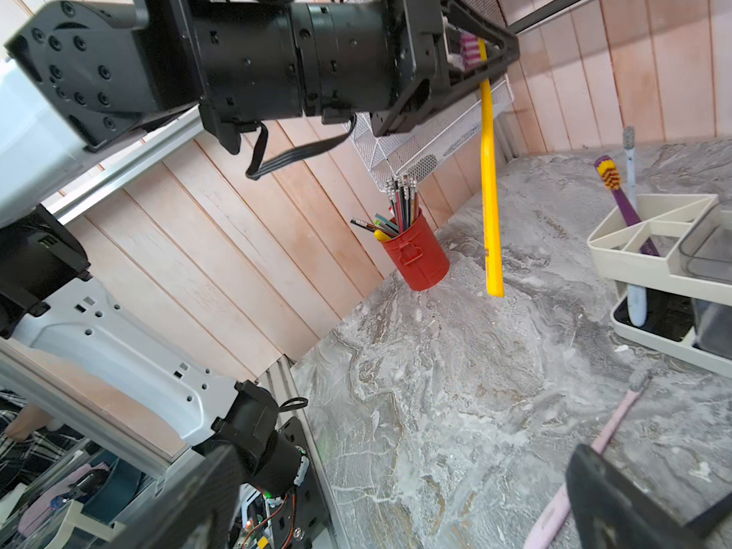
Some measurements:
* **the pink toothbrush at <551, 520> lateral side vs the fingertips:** right
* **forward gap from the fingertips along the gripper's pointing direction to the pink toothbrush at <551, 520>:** 10.2 cm
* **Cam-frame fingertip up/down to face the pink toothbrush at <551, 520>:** down
